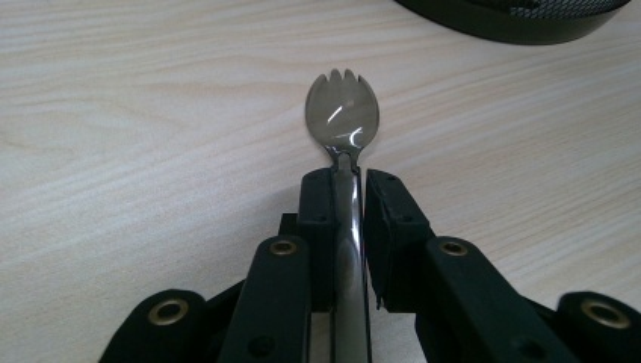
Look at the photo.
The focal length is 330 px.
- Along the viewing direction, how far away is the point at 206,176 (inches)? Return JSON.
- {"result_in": 4.7}
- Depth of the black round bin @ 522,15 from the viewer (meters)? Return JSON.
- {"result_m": 0.162}
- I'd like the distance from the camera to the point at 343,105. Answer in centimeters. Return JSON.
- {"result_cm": 12.2}
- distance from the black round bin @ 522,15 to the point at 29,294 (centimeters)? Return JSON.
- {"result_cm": 22.9}
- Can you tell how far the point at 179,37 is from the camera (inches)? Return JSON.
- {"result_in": 5.9}
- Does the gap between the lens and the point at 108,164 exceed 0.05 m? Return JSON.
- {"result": true}
